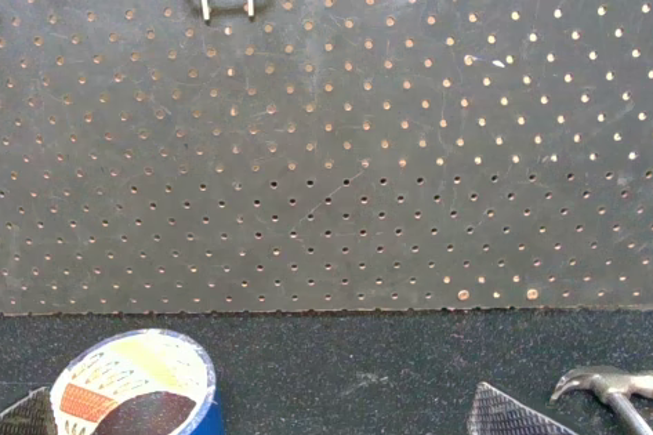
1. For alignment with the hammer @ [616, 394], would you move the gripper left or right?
In this image, the hammer @ [616, 394] sits on the gripper's right.
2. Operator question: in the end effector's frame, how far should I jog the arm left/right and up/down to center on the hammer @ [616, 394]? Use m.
The in-plane displacement from the gripper axis to the hammer @ [616, 394] amounts to 0.203 meters to the right and 0.122 meters down.
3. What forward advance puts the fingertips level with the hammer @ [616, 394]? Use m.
Projected onto the approach axis, the distance from the fingertips to the hammer @ [616, 394] comes to 0.120 meters.
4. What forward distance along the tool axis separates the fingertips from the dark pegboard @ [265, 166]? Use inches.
The approach depth from the fingertips to the dark pegboard @ [265, 166] is about 9.3 inches.
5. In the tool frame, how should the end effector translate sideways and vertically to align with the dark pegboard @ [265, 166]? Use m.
The alignment correction needed for the dark pegboard @ [265, 166] in the end effector's frame is 0.002 meters to the left and 0.024 meters down.
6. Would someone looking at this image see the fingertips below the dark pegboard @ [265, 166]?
Yes.
